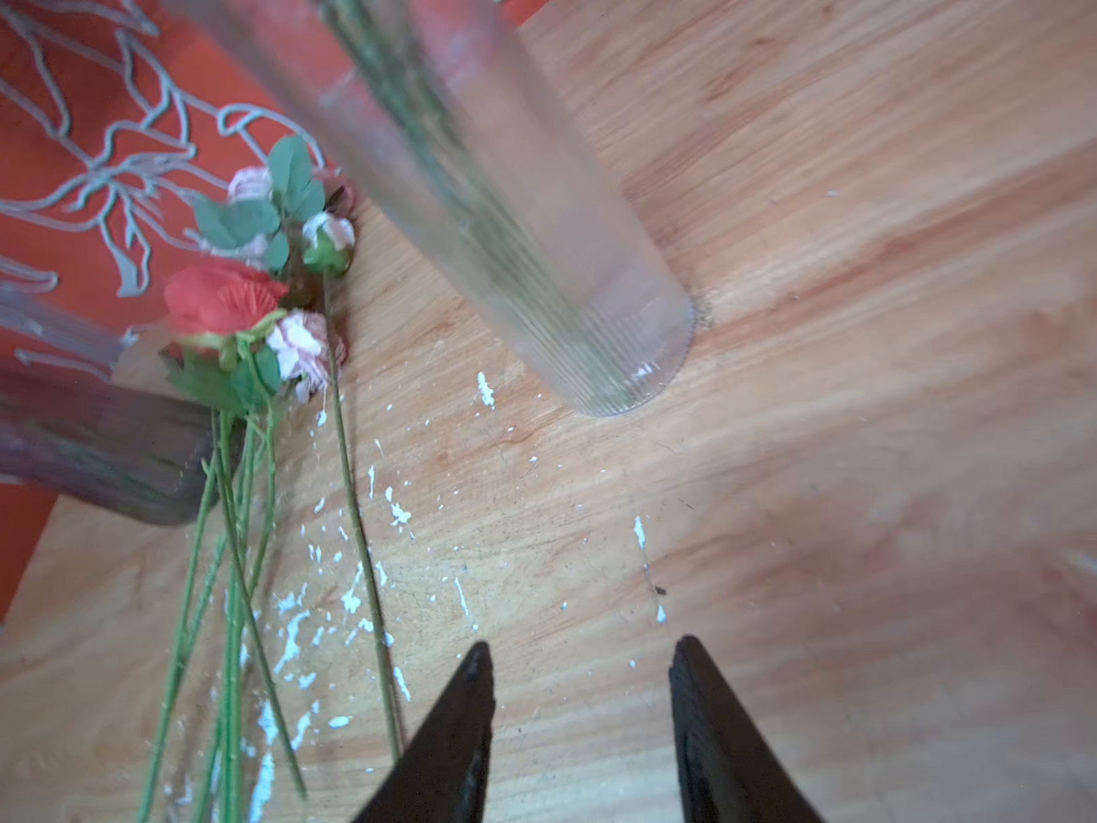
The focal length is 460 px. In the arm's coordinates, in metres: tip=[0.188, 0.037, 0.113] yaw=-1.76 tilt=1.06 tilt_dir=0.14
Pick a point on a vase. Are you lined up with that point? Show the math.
Vase: at (416, 87)
Spot straight below the gripper: (720, 661)
Error right in the picture ≈ -0.024 m
Error up in the picture ≈ 0.134 m
Picture right, in the arm's axes = (cos(yaw), sin(yaw)) = (cos(-1.76), sin(-1.76)) = (-0.188, -0.982)
Picture up, in the arm's axes = (-sin(yaw), cos(yaw)) = (0.982, -0.188)
Move = error right × picture right + error up × picture up = -0.024 × (-0.188, -0.982) + 0.134 × (0.982, -0.188) = (0.136, -0.002) m
Goal = tip + move = (0.188, 0.037) + (0.136, -0.002) = (0.324, 0.035) m
Distance to move = √(0.136² + (-0.002)²) = 0.136 m
Lined up (within 0.02 m)? 0.136 ≥ 0.02, so no
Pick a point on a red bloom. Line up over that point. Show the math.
Red bloom: at (219, 295)
Spot straight below the gripper: (720, 661)
Error right in the picture ≈ -0.321 m
Error up in the picture ≈ 0.232 m
Picture right, in the arm's axes = (cos(yaw), sin(yaw)) = (cos(-1.76), sin(-1.76)) = (-0.188, -0.982)
Picture up, in the arm's axes = (-sin(yaw), cos(yaw)) = (0.982, -0.188)
Move = error right × picture right + error up × picture up = -0.321 × (-0.188, -0.982) + 0.232 × (0.982, -0.188) = (0.288, 0.272) m
Goal = tip + move = (0.188, 0.037) + (0.288, 0.272) = (0.476, 0.309) m
Distance to move = √(0.288² + 0.272²) = 0.396 m
Lined up already (within 0.02 m)? 0.396 ≥ 0.02, so no
